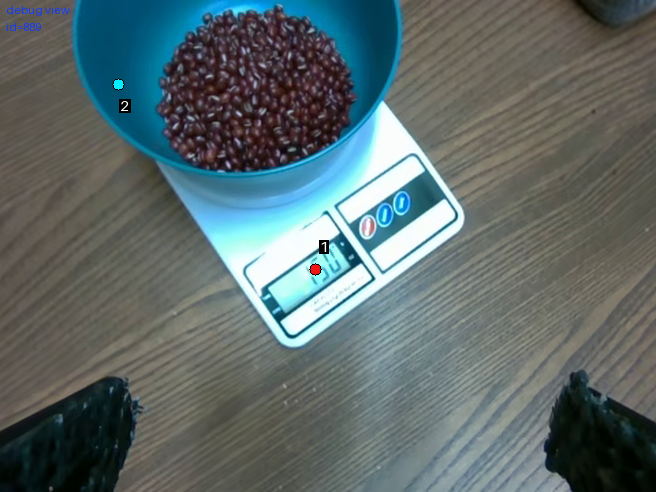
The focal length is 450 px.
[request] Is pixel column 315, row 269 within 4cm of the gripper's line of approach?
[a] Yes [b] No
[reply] [b]
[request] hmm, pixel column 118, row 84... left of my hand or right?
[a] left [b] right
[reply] [a]
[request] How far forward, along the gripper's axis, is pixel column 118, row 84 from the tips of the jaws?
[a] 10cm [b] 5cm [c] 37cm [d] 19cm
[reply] [d]
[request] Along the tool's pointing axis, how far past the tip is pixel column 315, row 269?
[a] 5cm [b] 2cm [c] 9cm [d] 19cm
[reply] [d]
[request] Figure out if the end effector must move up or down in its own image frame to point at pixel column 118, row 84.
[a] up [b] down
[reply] [a]
